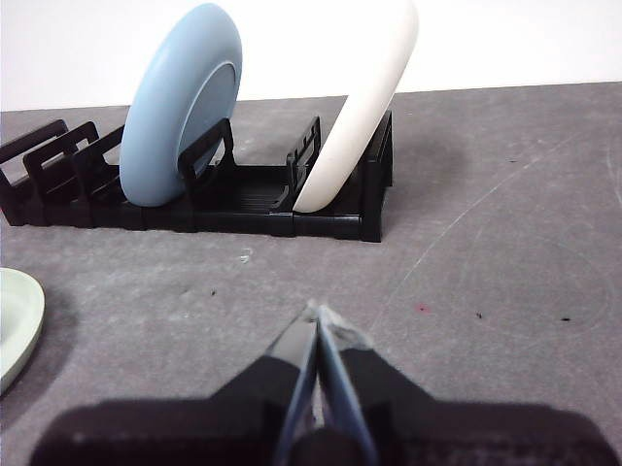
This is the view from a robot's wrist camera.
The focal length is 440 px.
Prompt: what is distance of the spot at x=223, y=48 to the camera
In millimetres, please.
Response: 371 mm

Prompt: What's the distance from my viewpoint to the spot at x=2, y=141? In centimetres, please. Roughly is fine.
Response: 73 cm

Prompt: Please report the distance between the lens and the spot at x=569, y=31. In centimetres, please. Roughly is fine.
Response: 65 cm

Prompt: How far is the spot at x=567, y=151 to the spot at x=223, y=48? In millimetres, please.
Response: 377 mm

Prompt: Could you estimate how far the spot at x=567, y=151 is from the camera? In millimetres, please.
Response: 484 mm

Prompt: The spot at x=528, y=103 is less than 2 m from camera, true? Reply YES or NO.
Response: YES

